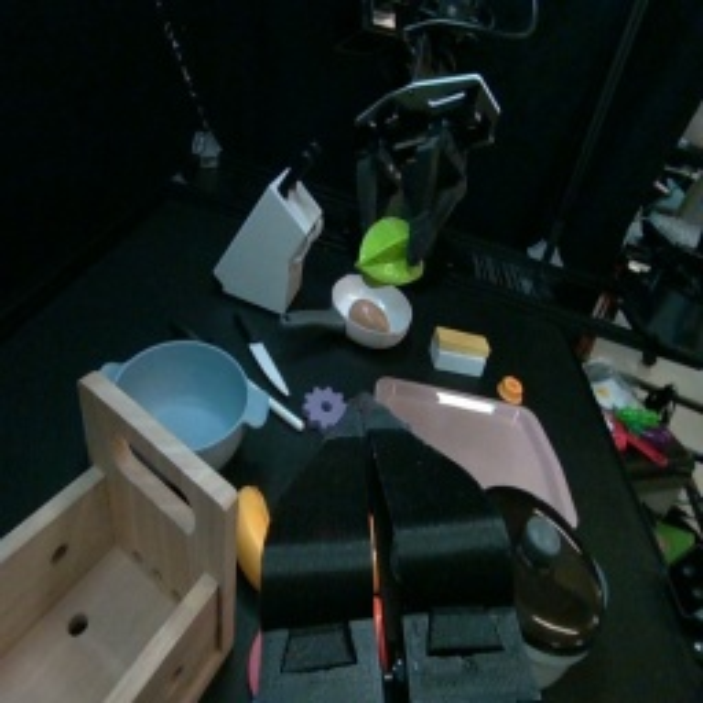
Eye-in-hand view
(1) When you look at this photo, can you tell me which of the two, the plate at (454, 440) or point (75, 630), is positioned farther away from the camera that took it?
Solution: plate at (454, 440)
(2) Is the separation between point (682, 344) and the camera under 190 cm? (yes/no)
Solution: Yes.
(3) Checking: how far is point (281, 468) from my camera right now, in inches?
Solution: 18.1
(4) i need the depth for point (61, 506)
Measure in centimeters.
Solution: 30.0
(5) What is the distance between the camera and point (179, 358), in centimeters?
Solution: 45.6
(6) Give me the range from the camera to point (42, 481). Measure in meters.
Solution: 0.399
